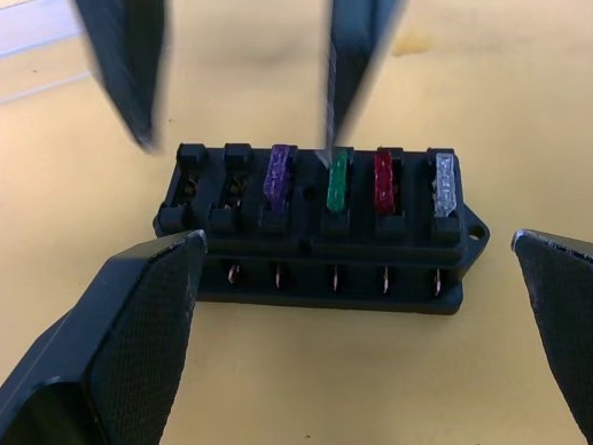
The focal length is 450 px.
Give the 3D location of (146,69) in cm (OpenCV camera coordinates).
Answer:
(-3.3, -3.4, 10.0)

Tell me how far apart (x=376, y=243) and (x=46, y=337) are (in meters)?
0.082

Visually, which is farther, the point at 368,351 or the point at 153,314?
the point at 368,351

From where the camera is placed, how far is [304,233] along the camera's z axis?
12.6 centimetres

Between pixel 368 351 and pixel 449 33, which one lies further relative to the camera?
pixel 449 33

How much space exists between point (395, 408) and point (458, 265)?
4.2 centimetres

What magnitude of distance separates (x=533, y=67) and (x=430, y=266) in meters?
0.117

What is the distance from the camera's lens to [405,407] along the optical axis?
122mm

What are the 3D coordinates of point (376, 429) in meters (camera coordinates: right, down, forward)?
(0.021, 0.055, 0.120)

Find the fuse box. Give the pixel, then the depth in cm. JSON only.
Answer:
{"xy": [320, 229], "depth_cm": 12.5}

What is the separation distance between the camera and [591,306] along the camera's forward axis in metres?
0.071

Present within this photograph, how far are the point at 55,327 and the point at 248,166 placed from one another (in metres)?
0.081

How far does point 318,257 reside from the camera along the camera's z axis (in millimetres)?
126

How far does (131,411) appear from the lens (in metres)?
0.067

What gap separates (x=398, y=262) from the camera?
12.5 centimetres

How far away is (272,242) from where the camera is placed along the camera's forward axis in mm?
126

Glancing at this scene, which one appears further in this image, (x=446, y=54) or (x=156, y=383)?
(x=446, y=54)

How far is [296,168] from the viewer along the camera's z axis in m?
0.136

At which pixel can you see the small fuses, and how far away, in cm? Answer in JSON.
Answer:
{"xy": [338, 180], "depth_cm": 12.5}
